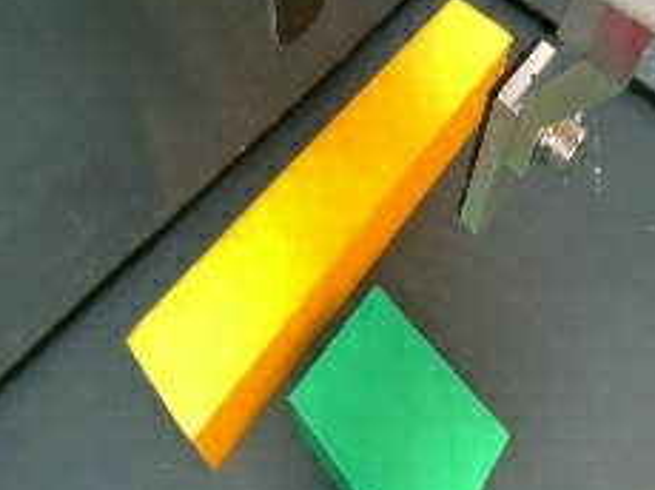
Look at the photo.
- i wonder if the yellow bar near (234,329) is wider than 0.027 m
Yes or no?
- yes
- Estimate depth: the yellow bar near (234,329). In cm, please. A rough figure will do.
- I'd say 15 cm.
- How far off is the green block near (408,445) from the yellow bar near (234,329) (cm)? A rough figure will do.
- That's roughly 7 cm.
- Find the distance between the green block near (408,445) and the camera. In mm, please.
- 144 mm from the camera.
